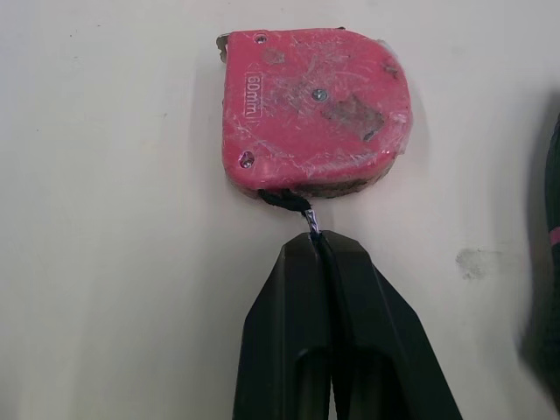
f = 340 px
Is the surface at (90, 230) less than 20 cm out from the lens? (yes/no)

Yes

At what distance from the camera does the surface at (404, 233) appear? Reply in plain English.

Looks like 11.0 cm.

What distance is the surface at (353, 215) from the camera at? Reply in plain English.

Close to 11.3 cm.

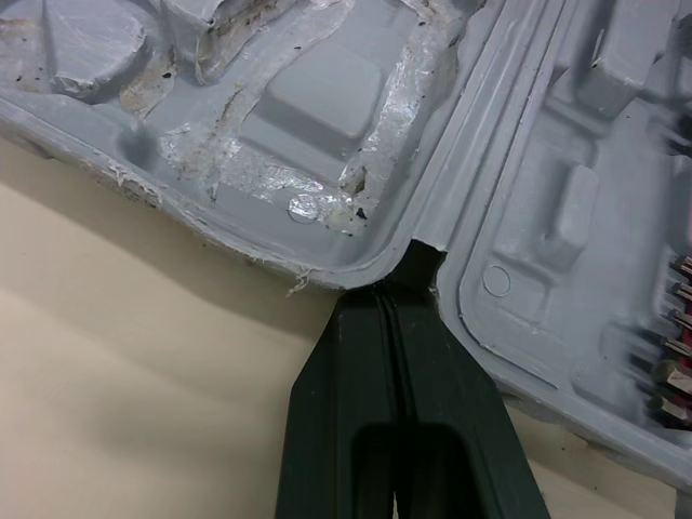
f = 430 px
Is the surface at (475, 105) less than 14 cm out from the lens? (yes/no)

Yes

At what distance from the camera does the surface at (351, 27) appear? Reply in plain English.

Looks like 12.5 cm.

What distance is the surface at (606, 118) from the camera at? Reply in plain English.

Close to 12.8 cm.

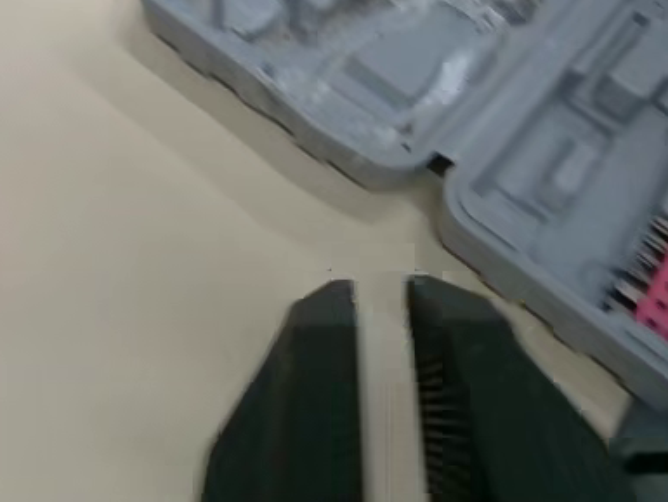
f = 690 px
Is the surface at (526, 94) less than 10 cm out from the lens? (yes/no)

No

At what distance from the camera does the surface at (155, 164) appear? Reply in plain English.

Looks like 22.3 cm.

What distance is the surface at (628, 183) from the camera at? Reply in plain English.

Close to 23.6 cm.

